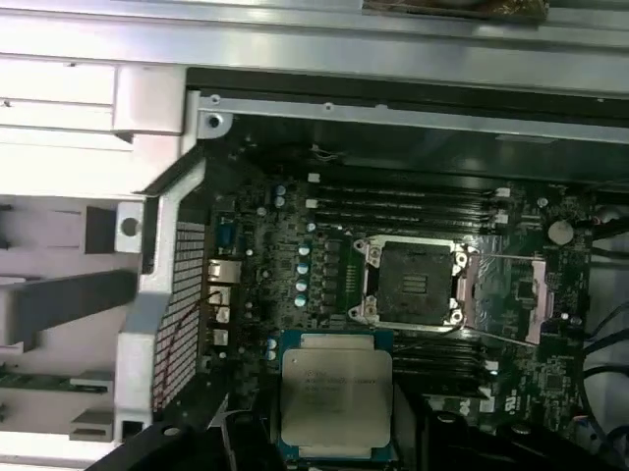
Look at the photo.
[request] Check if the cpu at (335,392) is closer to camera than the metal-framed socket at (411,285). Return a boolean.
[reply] true
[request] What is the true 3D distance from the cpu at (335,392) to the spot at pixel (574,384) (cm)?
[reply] approximately 27.3 centimetres
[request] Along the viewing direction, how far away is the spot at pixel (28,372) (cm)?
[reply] approximately 33.7 centimetres
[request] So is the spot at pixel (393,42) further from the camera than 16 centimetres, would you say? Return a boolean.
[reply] true
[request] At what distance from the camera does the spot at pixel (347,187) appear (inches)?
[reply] approximately 12.5 inches
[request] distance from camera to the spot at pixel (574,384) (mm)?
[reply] approximately 317 millimetres
